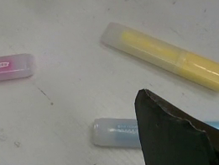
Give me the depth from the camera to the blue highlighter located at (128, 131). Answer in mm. Roughly 291 mm
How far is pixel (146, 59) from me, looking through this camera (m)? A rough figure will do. Roughly 0.31 m
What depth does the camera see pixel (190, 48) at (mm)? Roughly 323 mm
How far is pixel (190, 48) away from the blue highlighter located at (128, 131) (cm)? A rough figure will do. Roughly 10 cm
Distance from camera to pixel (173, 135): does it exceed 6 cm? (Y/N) Y
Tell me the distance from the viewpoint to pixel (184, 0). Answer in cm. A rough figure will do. Roughly 34 cm
